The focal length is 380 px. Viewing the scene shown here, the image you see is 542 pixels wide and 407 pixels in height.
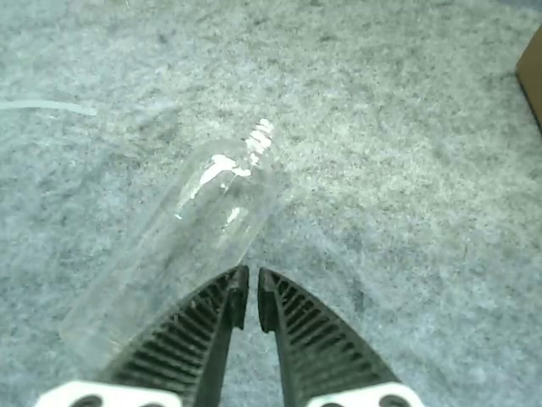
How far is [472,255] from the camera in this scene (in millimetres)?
164

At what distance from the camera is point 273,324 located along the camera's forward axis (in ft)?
0.370

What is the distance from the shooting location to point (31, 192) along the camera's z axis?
7.54 inches

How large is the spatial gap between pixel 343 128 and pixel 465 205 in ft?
0.222

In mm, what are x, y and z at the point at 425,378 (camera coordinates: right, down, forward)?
(56, 67, 148)

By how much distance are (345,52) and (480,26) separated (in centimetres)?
7.6

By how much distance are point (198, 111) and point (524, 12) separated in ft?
0.622

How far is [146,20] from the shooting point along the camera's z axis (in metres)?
0.230

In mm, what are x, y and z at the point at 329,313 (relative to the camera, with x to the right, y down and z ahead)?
(13, 29, 103)

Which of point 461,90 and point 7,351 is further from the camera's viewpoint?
point 461,90

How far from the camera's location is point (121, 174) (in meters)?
0.192

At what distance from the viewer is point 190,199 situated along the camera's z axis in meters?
0.184

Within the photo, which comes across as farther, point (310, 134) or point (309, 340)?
point (310, 134)

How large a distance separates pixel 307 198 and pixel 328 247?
0.082ft

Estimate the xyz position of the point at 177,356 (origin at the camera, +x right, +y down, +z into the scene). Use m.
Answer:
(-0.024, 0.035, 0.087)

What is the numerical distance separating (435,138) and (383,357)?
0.105 meters

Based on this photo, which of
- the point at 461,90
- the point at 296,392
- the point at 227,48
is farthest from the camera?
the point at 227,48

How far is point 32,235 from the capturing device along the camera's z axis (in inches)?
7.19

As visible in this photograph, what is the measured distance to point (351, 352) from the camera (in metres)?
0.088

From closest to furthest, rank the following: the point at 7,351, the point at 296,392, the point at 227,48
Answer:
the point at 296,392
the point at 7,351
the point at 227,48

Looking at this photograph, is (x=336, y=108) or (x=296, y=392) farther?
(x=336, y=108)

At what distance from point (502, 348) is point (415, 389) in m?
0.038

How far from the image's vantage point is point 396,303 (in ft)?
0.523
